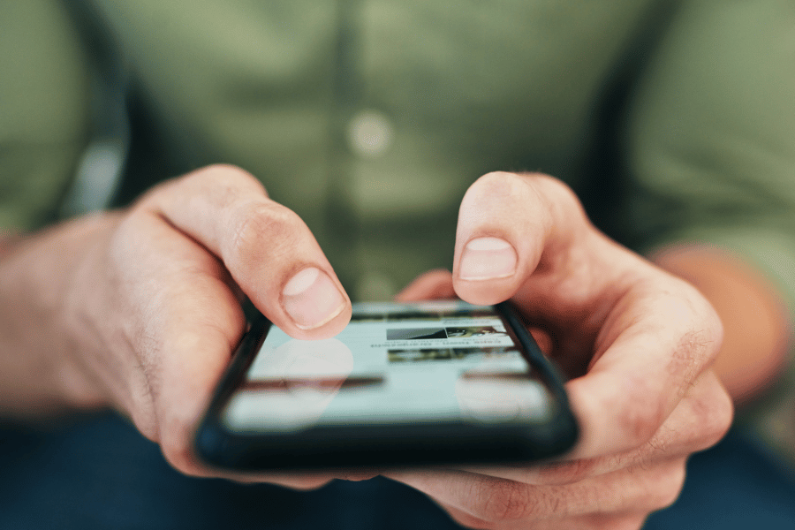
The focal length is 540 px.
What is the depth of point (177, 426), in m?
0.121
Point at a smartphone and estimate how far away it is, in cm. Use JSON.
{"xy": [390, 394], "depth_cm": 11.7}
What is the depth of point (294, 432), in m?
0.104
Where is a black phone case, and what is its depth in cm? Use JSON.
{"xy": [380, 435], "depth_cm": 10.4}
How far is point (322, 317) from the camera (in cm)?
13.5
